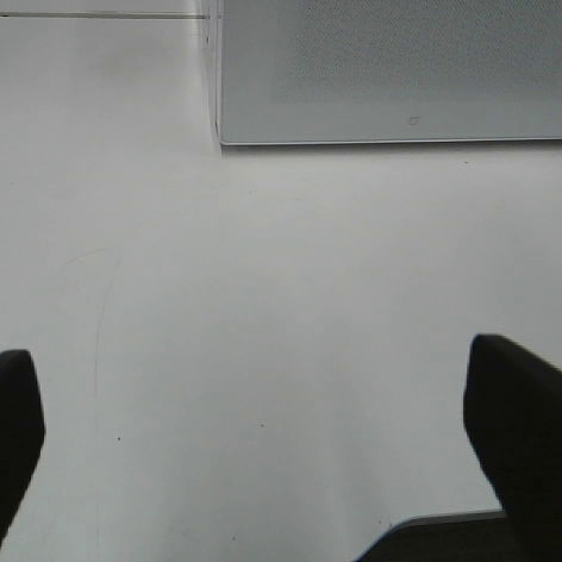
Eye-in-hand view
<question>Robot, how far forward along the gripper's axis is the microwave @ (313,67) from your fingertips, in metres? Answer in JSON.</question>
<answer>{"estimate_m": 0.408}</answer>
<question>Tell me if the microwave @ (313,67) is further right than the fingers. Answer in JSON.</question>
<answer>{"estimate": true}</answer>
